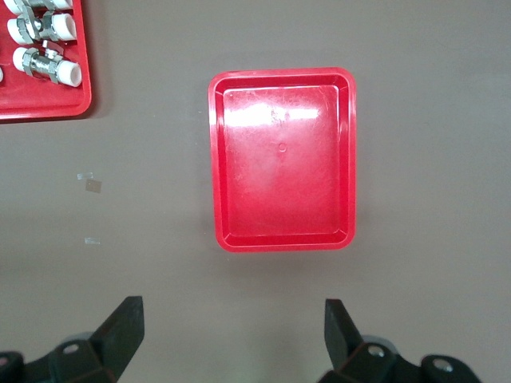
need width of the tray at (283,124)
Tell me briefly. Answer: The breadth of the tray at (283,124) is about 0.261 metres.
